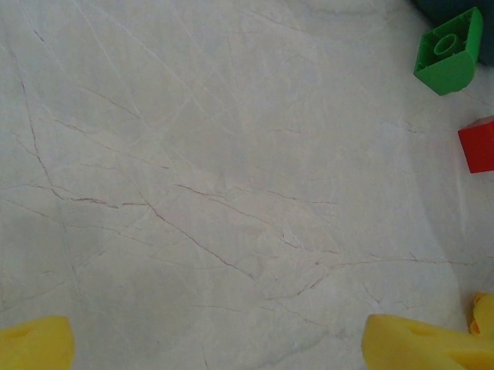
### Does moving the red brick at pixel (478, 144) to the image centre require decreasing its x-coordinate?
yes

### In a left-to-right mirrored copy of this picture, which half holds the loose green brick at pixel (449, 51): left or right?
left

